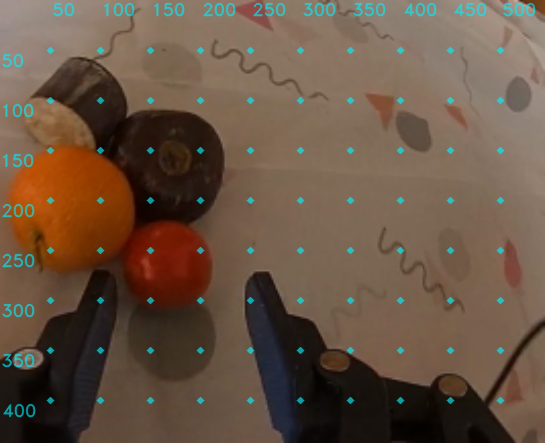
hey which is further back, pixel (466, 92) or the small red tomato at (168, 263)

pixel (466, 92)

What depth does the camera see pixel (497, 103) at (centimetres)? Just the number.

31.0

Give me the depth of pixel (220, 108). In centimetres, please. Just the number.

18.1

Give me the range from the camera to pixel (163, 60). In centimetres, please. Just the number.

17.7

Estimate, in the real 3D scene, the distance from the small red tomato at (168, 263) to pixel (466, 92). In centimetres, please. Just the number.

29.6

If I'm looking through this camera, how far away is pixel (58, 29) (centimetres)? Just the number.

15.5

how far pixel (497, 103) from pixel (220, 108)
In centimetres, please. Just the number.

26.5

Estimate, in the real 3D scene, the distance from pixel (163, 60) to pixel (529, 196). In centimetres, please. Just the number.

30.2

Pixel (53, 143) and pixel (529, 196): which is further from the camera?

pixel (529, 196)

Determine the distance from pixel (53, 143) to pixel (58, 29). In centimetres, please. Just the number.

6.8

